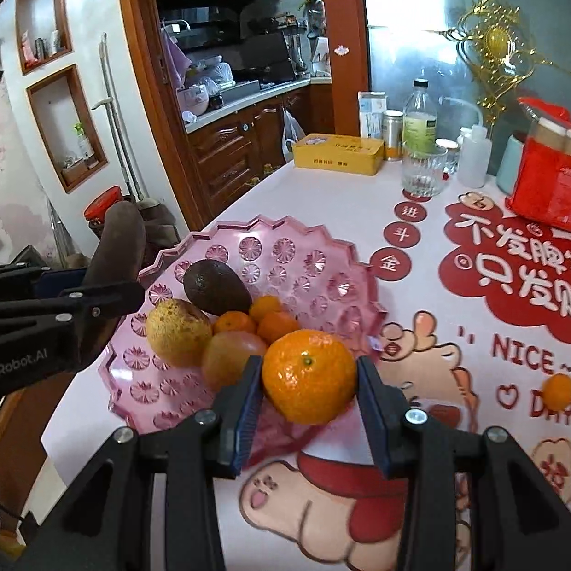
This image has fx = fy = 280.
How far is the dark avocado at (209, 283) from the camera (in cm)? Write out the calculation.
Real size ≈ 6.8 cm
Edges: (191, 265), (237, 311)
Apparent size = √((237 − 191)² + (311 − 265)²) = 65 px
Depth = focal length × real size / apparent size = 280 × 6.8 / 65 = 29.3 cm
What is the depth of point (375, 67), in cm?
49.7
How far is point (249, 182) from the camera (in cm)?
150.9
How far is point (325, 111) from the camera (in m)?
1.84
